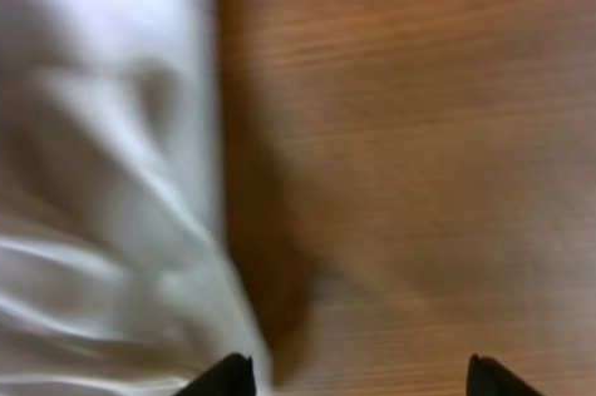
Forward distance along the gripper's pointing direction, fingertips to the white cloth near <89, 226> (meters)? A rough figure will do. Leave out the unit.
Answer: 0.06
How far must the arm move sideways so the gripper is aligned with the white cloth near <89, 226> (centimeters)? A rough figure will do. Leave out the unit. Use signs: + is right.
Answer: -10
